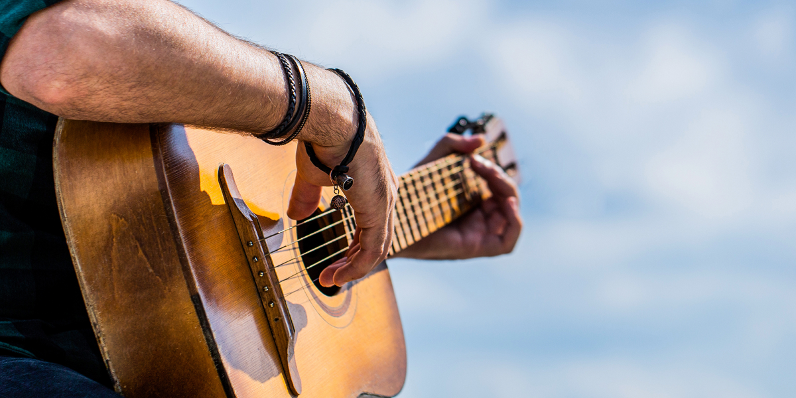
Of the pair the guitar soundhole and the braided leather bracelet @ (355, 144), the one farther out is the guitar soundhole.
Tip to tip, the braided leather bracelet @ (355, 144) measures about 9.4 centimeters.
